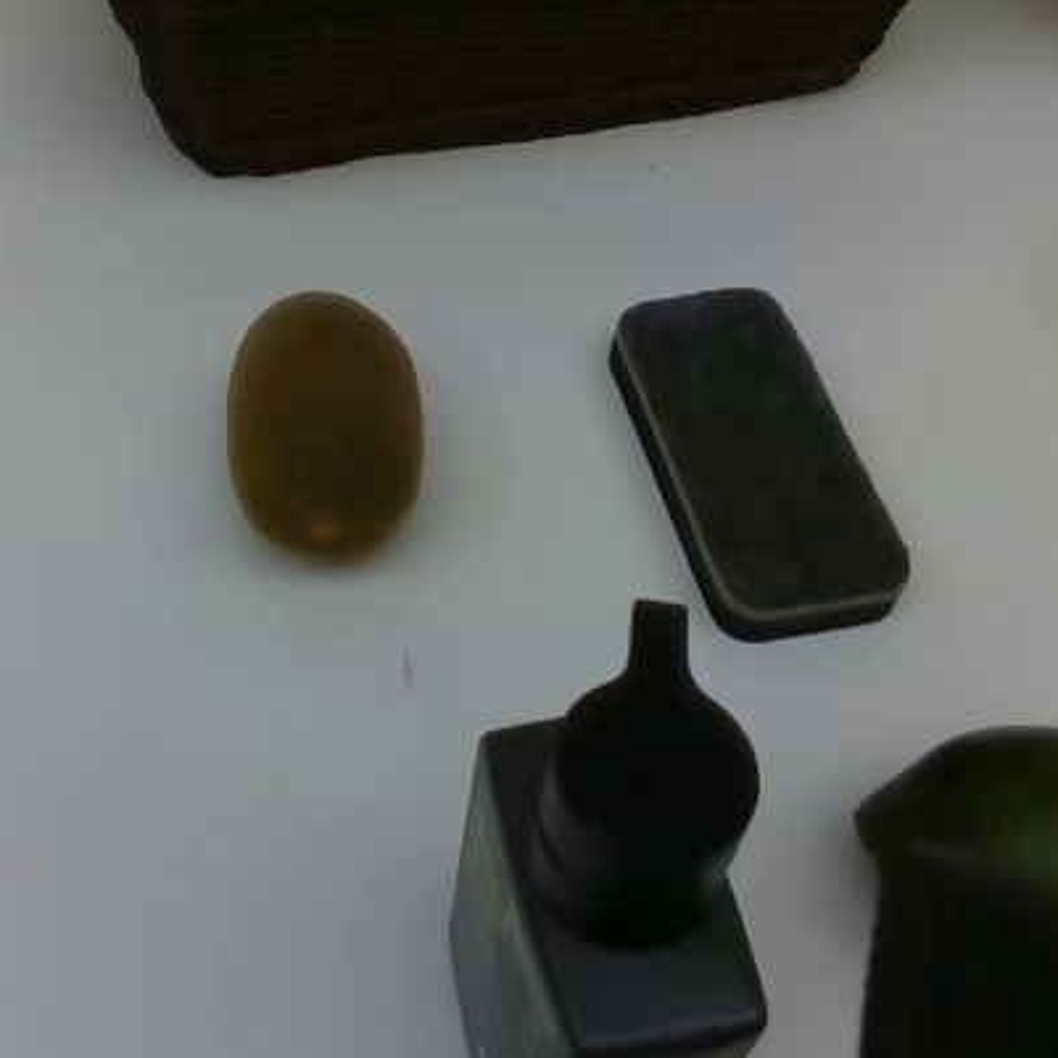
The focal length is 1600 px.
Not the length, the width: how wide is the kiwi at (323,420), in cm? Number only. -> 5.3
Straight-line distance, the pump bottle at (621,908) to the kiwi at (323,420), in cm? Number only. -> 18.8
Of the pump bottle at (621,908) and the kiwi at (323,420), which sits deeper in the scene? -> kiwi
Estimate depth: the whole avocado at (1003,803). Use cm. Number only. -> 35.2
